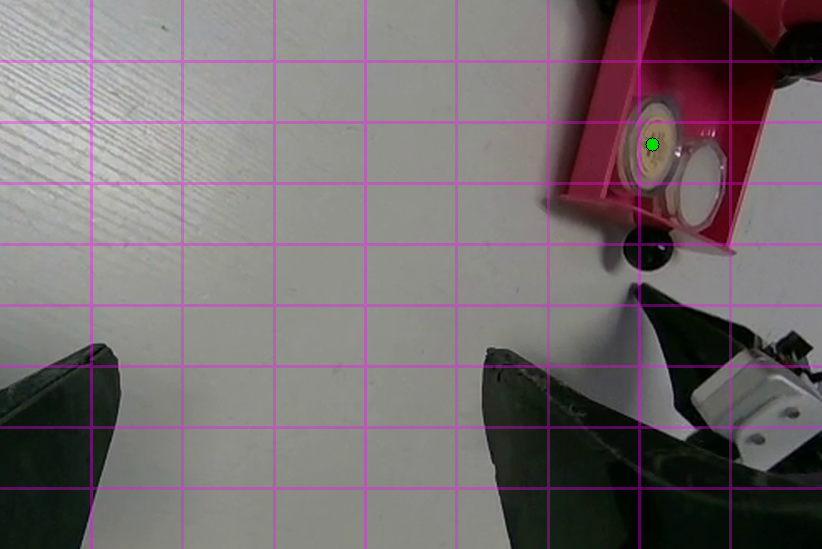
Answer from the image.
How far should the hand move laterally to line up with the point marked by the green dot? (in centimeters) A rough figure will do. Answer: 21 centimeters right
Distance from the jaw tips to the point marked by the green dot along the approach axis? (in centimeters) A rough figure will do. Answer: about 24 centimeters
